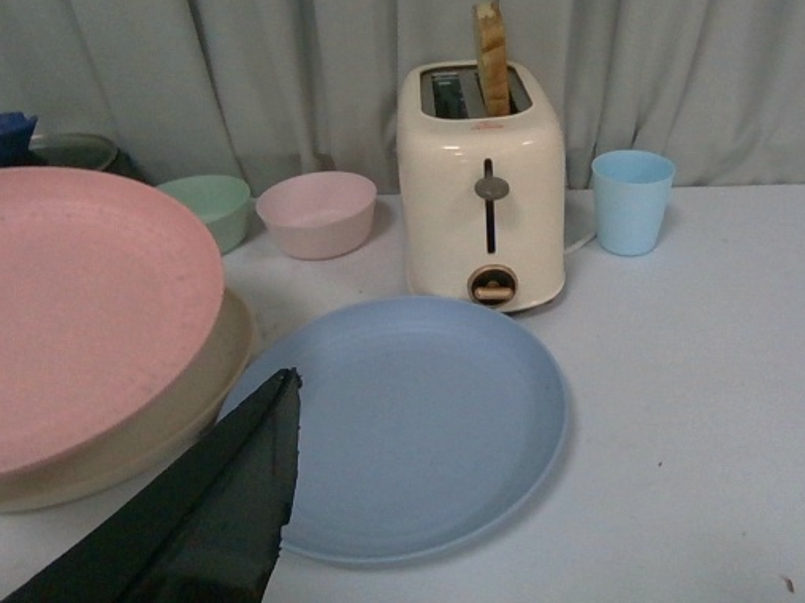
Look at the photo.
Q: How far must I translate sideways so my jaws align with the pink plate at <97, 274>, in cm? Positive means right.
A: -26.6
Q: is the beige plate at <48, 491> on the gripper's right side
(Y/N)
A: N.
Q: Relative to the claw's center line in the wrist camera, how far up or down is the blue plate at <436, 401>, in cm? Use signs: + is up.
A: -26.3
Q: in gripper frame, up/down to the beige plate at <48, 491>, in cm? Positive means up.
A: -25.2
Q: How far apart sideways are the gripper tips and the blue plate at <436, 401>, and in what direction, in cm? Positive means right.
A: -4.1
Q: What distance separates the pink plate at <97, 274> from the camera, in cm?
A: 42.0
